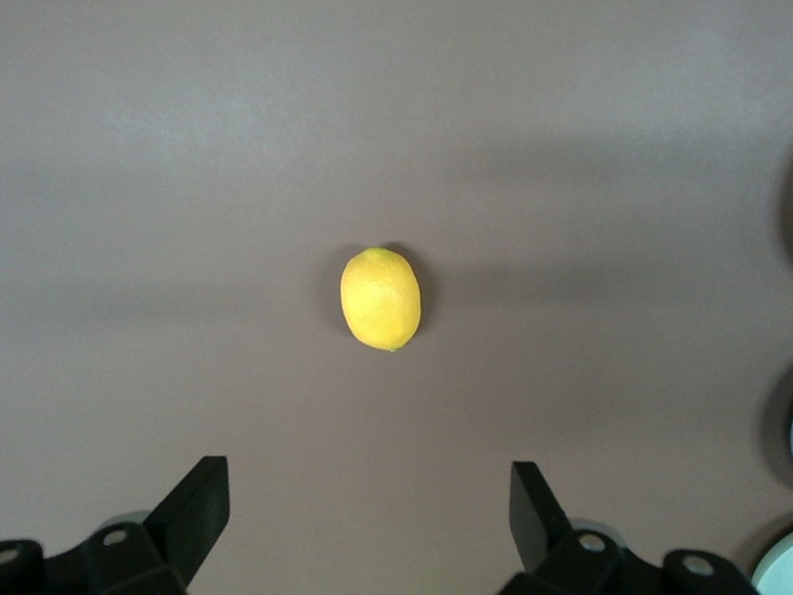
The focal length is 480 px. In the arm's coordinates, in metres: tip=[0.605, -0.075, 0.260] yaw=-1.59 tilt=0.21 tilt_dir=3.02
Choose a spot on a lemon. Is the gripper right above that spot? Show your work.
Lemon: pixel (381, 296)
Spot straight below the gripper: (391, 306)
Offset right in the picture ≈ -0.008 m
Offset up in the picture ≈ 0.008 m
Picture right, in the arm's axes = (cos(yaw), sin(yaw)) = (cos(-1.59), sin(-1.59)) = (-0.019, -1.000)
Picture up, in the arm's axes = (-sin(yaw), cos(yaw)) = (1.000, -0.019)
Move = offset right × picture right + offset up × picture up = -0.008 × (-0.019, -1.000) + 0.008 × (1.000, -0.019) = (0.008, 0.008) m
New position = tip + move = (0.605, -0.075) + (0.008, 0.008) = (0.613, -0.067) m
Length of the move = √(0.008² + 0.008²) = 0.011 m
Lined up (within 0.02 m)? 0.011 < 0.02, so yes
